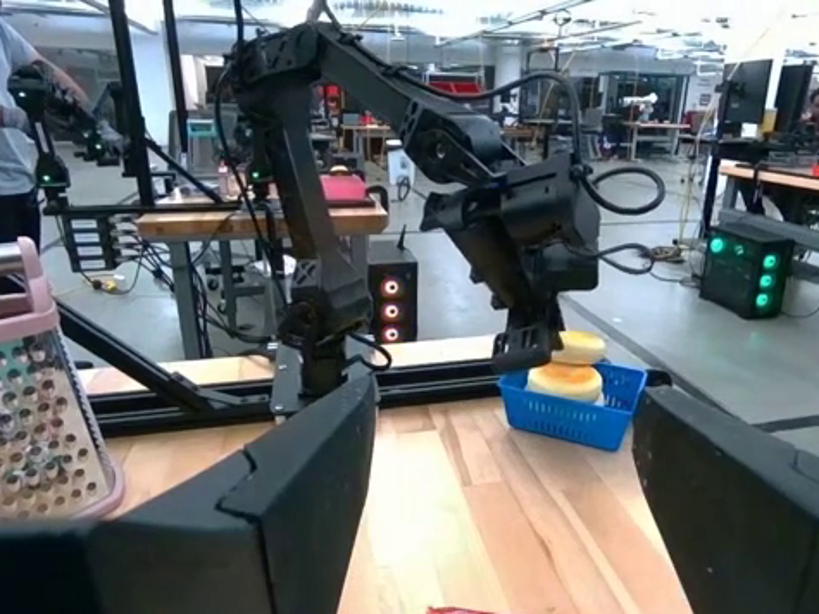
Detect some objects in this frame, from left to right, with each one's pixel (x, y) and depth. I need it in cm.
1. wooden workbench: [349, 221], 192.8 cm
2. blue plastic basket: [604, 426], 60.3 cm
3. black monitor: [745, 83], 337.3 cm
4. black computer tower: [747, 269], 328.3 cm
5. black monitor: [790, 102], 327.3 cm

